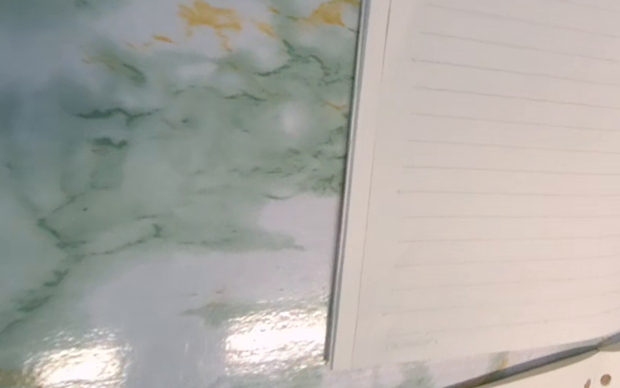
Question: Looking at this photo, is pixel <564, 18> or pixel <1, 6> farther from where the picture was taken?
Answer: pixel <564, 18>

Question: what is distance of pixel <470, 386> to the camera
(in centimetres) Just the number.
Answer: 21.2

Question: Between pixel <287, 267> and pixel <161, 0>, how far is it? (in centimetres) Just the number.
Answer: 8.0

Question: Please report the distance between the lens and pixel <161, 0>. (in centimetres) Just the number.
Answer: 14.2

